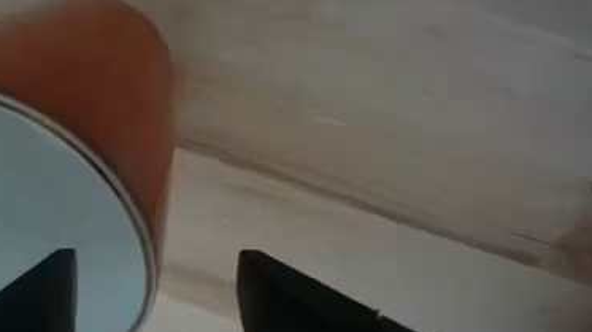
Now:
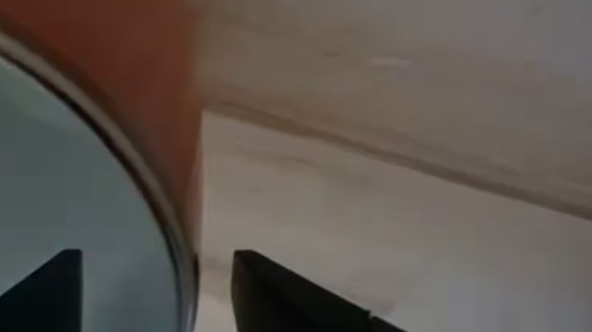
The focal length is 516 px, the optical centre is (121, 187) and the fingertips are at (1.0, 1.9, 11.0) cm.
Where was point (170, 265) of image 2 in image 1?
[143, 267]
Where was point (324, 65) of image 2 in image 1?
[276, 119]
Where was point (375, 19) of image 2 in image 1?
[315, 88]
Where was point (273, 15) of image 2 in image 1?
[238, 79]
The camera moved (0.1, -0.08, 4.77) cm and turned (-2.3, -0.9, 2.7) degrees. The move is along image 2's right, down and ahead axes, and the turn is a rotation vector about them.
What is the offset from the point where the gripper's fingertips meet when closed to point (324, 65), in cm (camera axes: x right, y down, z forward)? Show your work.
Same point in image 1: (276, 119)
Lens distortion: small
With the camera's turn undone = (276, 119) rotated by (2.3, 0.9, -2.7) degrees = (282, 90)
Parallax in x = 282 - 324 = -42 px
Pixels from centre = 282 - 121 = 161 px
Depth = (focal length * move right - pixels from centre * move ahead) / parallax = (516 * 0.1 - 161 * 4.77) / (-42) = (51.6 - 767.97) / (-42) = -716.37 / (-42) = 17.1 cm
Right of the camera = (x - centre x) * depth / focal length = (324 - 121) * 17.1 / 516 = 6.7 cm
Down from the camera = (y - centre y) * depth / focal length = (65 - 187) * 17.1 / 516 = -4.0 cm
From the fingertips = (right, down, depth) - fingertips = (6.7, -4.0, 17.1) - (1.0, 1.9, 11.0) = (5.7, -5.9, 6.1) cm
Between the fingers? no
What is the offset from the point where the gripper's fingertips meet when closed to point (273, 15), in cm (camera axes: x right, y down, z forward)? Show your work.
Same point in image 1: (238, 79)
Lens distortion: small
With the camera's turn undone = (238, 79) rotated by (2.3, 0.9, -2.7) degrees = (242, 51)
Parallax in y = 51 - 15 = 36 px
Pixels from centre = 51 - 187 = -136 px
Depth = (focal length * move down - pixels from centre * move ahead) / parallax = (516 * (-0.08) - (-136) * 4.77) / 36 = (-41.28 - (-648.72)) / 36 = 607.44 / 36 = 16.9 cm
Right of the camera = (x - centre x) * depth / focal length = (273 - 121) * 16.9 / 516 = 5.0 cm
Down from the camera = (y - centre y) * depth / focal length = (15 - 187) * 16.9 / 516 = -5.6 cm
From the fingertips = (right, down, depth) - fingertips = (5.0, -5.6, 16.9) - (1.0, 1.9, 11.0) = (4.0, -7.5, 5.9) cm
Between the fingers? no
